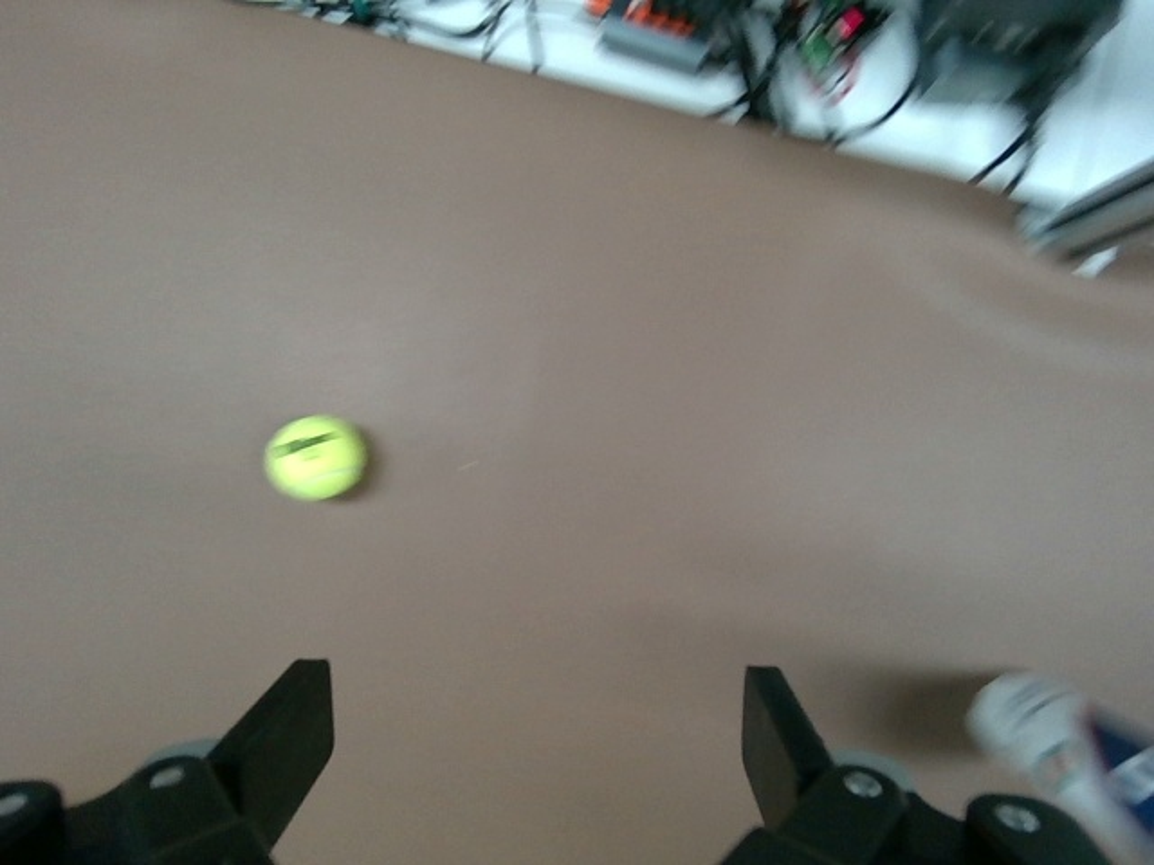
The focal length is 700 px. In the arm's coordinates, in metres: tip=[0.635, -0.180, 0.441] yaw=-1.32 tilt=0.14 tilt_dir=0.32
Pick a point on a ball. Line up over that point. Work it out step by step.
Ball: at (318, 455)
Spot straight below the gripper: (578, 539)
Error right in the image ≈ -0.205 m
Error up in the image ≈ 0.076 m
Image right, in the arm's axes = (cos(yaw), sin(yaw)) = (cos(-1.32), sin(-1.32)) = (0.248, -0.969)
Image up, in the arm's axes = (-sin(yaw), cos(yaw)) = (0.969, 0.248)
Move = error right × image right + error up × image up = -0.205 × (0.248, -0.969) + 0.076 × (0.969, 0.248) = (0.023, 0.217) m
Goal = tip + move = (0.635, -0.180) + (0.023, 0.217) = (0.658, 0.037) m
Length of the move = √(0.023² + 0.217²) = 0.218 m
Lined up before the move (within 0.02 m)? 0.218 ≥ 0.02, so no
